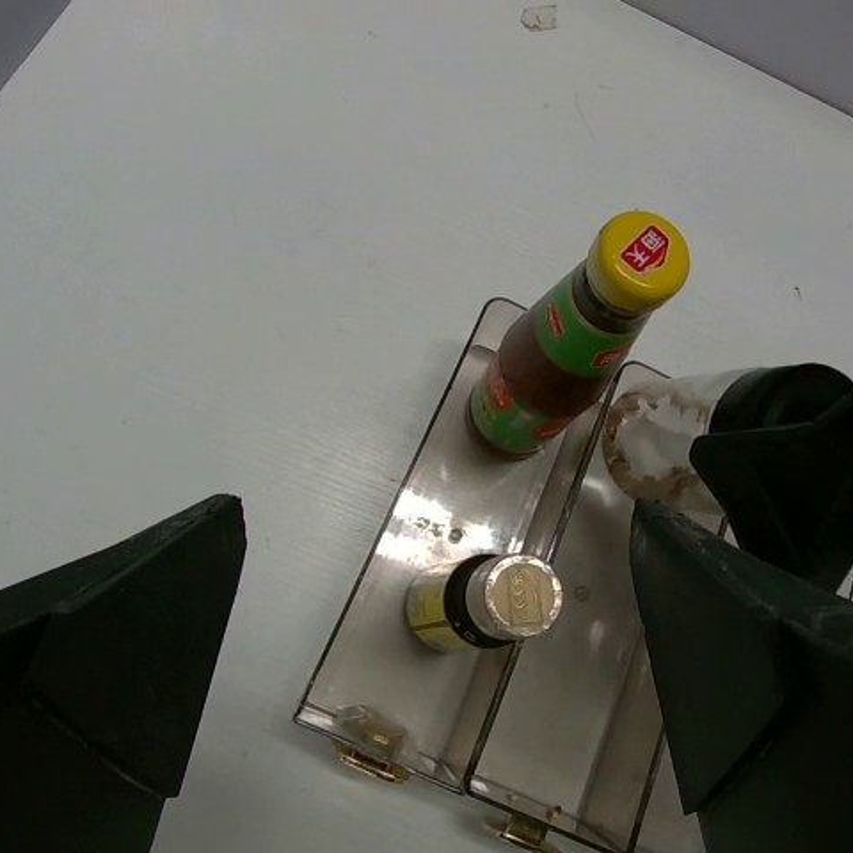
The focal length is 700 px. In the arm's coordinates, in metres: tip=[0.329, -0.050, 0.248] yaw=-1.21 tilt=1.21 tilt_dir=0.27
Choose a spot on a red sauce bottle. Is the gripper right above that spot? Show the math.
Red sauce bottle: at (578, 340)
Where the gripper would land: (347, 600)
Error right in the image ≈ 0.071 m
Error up in the image ≈ 0.086 m
Image right, in the arm's axes = (cos(yaw), sin(yaw)) = (cos(-1.21), sin(-1.21)) = (0.353, -0.936)
Image up, in the arm's axes = (-sin(yaw), cos(yaw)) = (0.936, 0.353)
Move = error right × image right + error up × image up = 0.071 × (0.353, -0.936) + 0.086 × (0.936, 0.353) = (0.106, -0.036) m
Goal = tip + move = (0.329, -0.050) + (0.106, -0.036) = (0.435, -0.086) m
Distance to move = √(0.106² + (-0.036)²) = 0.112 m
Lined up (within 0.02 m)? 0.112 ≥ 0.02, so no
